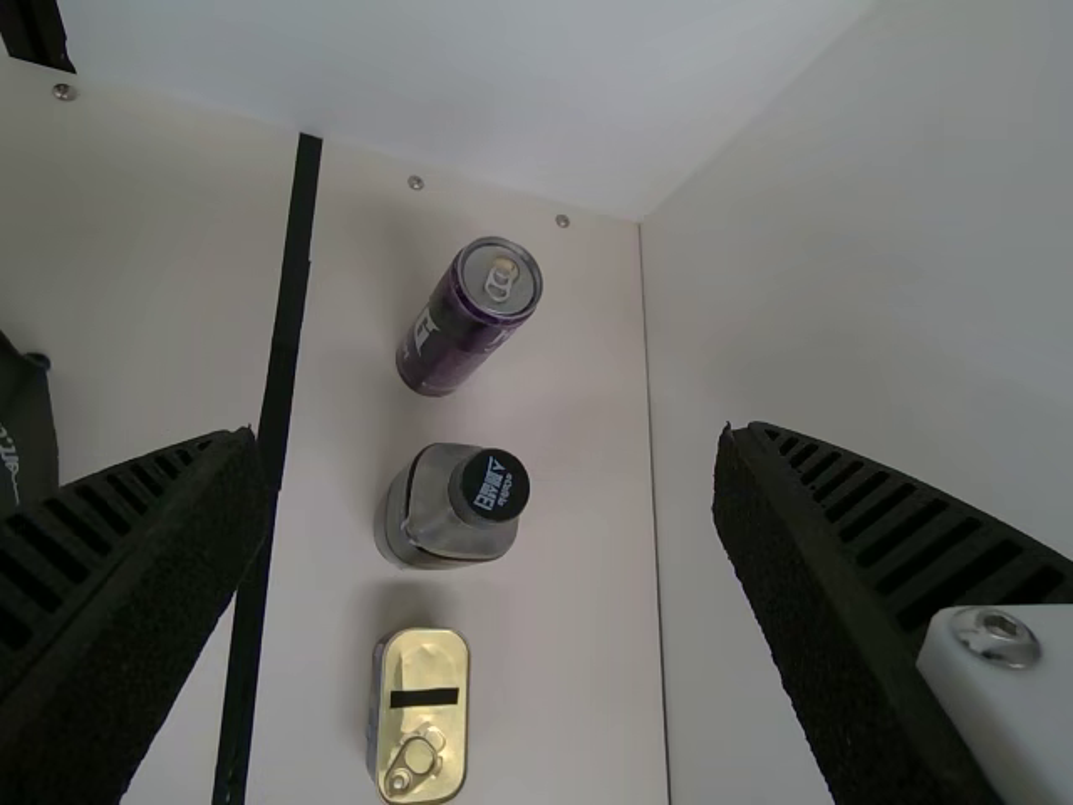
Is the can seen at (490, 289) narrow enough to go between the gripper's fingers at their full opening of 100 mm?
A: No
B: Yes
B: Yes
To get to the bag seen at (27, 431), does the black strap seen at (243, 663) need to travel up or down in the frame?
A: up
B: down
A: up
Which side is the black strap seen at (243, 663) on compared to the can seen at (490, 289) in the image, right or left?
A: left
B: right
A: left
